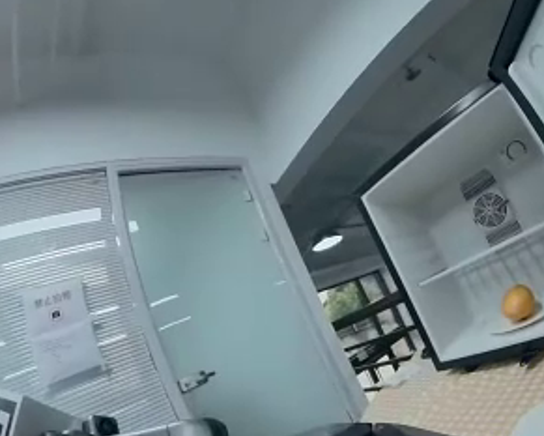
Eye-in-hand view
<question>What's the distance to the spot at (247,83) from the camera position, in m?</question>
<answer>2.71</answer>
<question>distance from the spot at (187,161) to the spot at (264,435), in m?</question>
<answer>1.91</answer>
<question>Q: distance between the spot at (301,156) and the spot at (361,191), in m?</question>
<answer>1.57</answer>
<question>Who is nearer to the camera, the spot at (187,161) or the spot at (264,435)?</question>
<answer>spot at (264,435)</answer>
